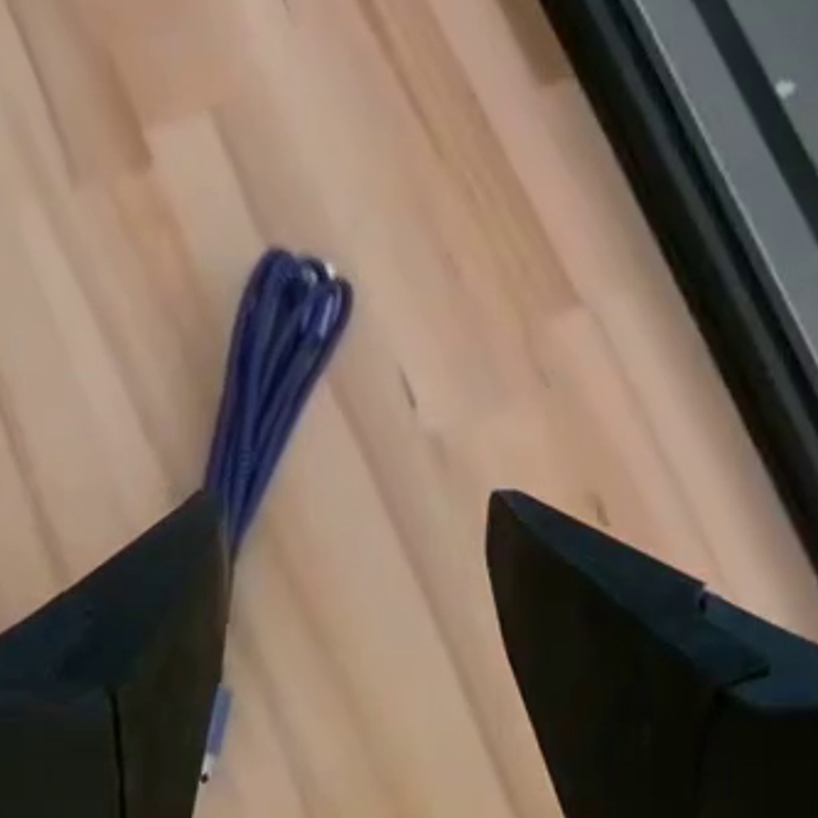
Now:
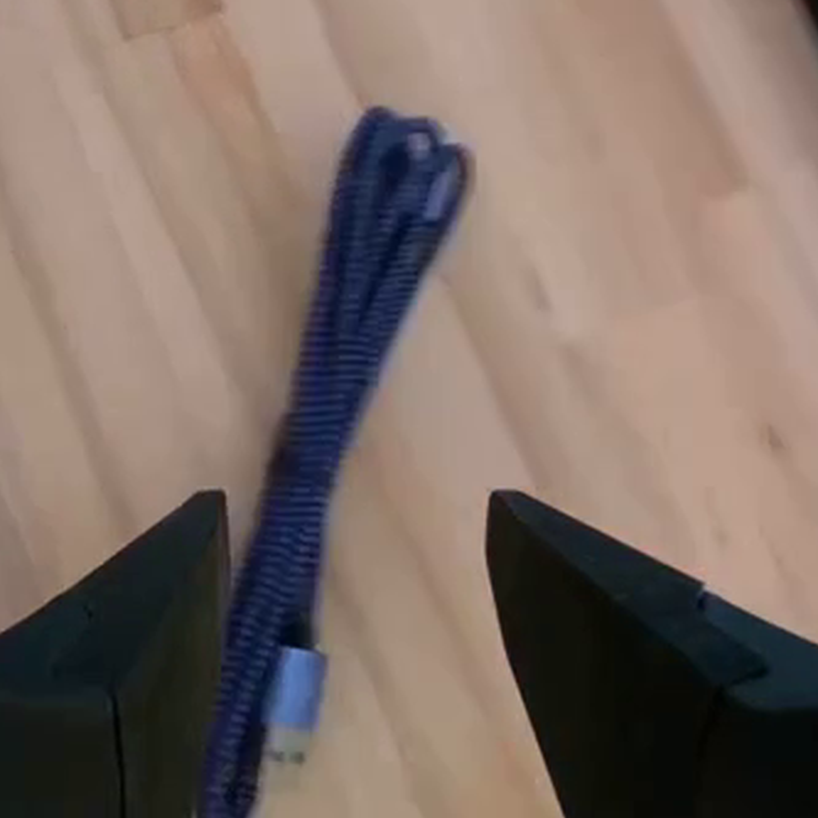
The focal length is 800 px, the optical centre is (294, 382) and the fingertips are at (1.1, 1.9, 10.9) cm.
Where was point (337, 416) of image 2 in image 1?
[241, 495]
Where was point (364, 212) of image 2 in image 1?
[266, 329]
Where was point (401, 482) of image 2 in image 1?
[293, 549]
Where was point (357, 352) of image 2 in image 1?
[261, 442]
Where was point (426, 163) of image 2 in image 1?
[315, 291]
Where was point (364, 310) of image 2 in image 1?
[266, 407]
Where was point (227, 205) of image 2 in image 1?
[154, 322]
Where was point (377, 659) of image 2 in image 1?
[273, 697]
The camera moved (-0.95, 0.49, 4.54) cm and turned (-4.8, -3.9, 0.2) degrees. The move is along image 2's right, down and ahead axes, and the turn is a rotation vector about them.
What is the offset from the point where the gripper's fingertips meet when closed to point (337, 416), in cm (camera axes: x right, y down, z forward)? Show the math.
Match in image 1: (241, 495)
Lens distortion: small
Without the rotation = (241, 495) rotated by (4.8, 3.9, -0.2) degrees = (296, 427)
Shift in x = 296 - 337 = -41 px
Pixels from centre = 296 - 294 = 2 px
Depth = (focal length × move right - pixels from centre × move ahead) / shift = (800 × (-0.95) - 2 × 4.54) / (-41) = (-760 - 9.08) / (-41) = -769.08 / (-41) = 18.8 cm
Right of the camera = (x - centre x) × depth / focal length = (337 - 294) × 18.8 / 800 = 1.0 cm
Down from the camera = (y - centre y) × depth / focal length = (416 - 382) × 18.8 / 800 = 0.8 cm
From the fingertips = (right, down, depth) - fingertips = (1.0, 0.8, 18.8) - (1.1, 1.9, 10.9) = (-0.1, -1.1, 7.9) cm
Between the fingers? no
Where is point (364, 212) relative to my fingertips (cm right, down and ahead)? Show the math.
Match in image 1: (266, 329)
Lens distortion: small
Without the rotation = (266, 329) rotated by (4.8, 3.9, -0.2) degrees = (320, 261)
Shift in y = 261 - 212 = 49 px
Pixels from centre = 261 - 382 = -121 px
Depth = (focal length × move down - pixels from centre × move ahead) / shift = (800 × 0.49 - (-121) × 4.54) / 49 = (392 - (-549.34)) / 49 = 941.34 / 49 = 19.2 cm
Right of the camera = (x - centre x) × depth / focal length = (364 - 294) × 19.2 / 800 = 1.7 cm
Down from the camera = (y - centre y) × depth / focal length = (212 - 382) × 19.2 / 800 = -4.1 cm
From the fingertips = (right, down, depth) - fingertips = (1.7, -4.1, 19.2) - (1.1, 1.9, 10.9) = (0.6, -6.0, 8.3) cm
Between the fingers? no
